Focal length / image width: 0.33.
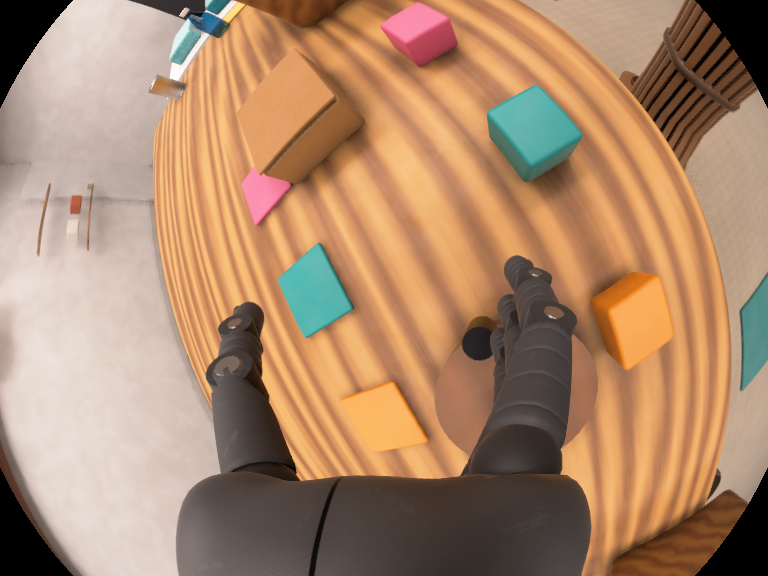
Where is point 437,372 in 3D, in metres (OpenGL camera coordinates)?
(0.056, -0.088, -0.252)

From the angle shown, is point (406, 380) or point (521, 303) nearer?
point (521, 303)

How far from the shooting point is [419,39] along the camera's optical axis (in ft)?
0.558

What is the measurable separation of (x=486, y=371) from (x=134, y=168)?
5500 millimetres

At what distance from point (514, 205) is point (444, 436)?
257 mm

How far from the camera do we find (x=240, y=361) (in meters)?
0.084

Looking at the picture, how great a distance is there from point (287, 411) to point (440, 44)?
1.800 ft

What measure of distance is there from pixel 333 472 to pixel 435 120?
20.35 inches

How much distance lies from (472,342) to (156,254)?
14.205ft

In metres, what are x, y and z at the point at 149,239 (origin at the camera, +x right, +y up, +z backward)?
(-3.587, 0.742, -2.691)

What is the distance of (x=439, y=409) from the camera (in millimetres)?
227

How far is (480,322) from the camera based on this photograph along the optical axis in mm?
182

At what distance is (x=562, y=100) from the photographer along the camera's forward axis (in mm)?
161

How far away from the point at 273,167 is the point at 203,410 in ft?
11.545

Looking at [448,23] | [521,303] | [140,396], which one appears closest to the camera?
[521,303]

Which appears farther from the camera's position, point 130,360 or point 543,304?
point 130,360

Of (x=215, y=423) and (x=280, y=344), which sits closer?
(x=215, y=423)

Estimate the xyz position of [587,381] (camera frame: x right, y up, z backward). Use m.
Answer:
(0.180, -0.083, -0.165)

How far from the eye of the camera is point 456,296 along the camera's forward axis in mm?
236

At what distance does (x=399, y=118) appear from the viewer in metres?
0.236

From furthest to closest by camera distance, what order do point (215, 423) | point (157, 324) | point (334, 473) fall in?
point (157, 324) → point (334, 473) → point (215, 423)

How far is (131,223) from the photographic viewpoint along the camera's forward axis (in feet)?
8.048

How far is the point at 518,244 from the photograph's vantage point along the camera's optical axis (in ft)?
0.676
